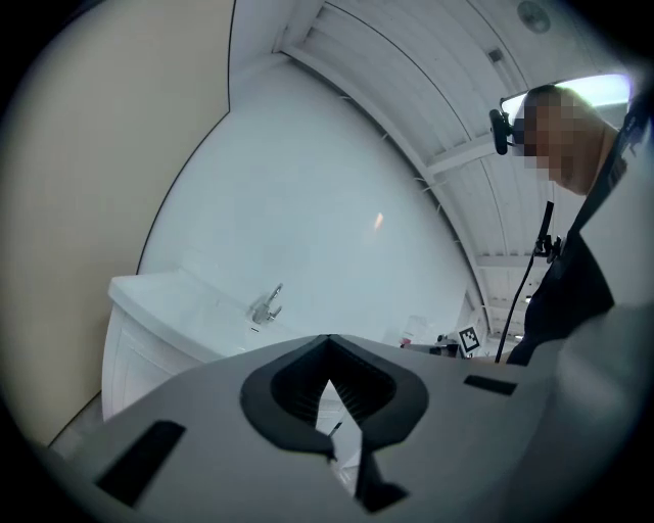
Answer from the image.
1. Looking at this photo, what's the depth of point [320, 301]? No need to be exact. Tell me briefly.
Close to 1.0 metres.
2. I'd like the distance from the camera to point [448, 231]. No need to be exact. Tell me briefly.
Depth: 1.9 metres.
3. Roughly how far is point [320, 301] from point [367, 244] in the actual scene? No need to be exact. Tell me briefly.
0.6 metres or so.
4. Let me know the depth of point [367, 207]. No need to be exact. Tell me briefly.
Close to 1.2 metres.
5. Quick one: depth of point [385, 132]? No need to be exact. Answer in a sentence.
I'd estimate 1.3 metres.
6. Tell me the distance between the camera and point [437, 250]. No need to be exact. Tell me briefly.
Roughly 1.8 metres.
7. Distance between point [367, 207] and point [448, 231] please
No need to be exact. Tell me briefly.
Around 1.6 metres.
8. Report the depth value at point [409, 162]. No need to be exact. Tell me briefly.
1.5 metres from the camera.
